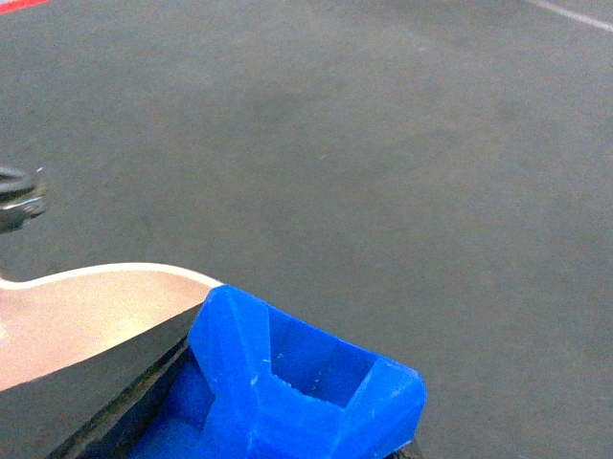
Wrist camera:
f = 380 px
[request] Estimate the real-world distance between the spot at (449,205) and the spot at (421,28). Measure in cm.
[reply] 47.4 centimetres
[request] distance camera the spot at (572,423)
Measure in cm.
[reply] 30.7 centimetres
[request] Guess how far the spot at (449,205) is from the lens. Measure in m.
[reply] 0.469 metres
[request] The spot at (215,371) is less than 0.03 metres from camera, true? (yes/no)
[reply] no
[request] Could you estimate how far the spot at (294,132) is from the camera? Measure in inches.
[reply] 23.6 inches
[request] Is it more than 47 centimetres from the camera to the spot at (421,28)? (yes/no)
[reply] yes
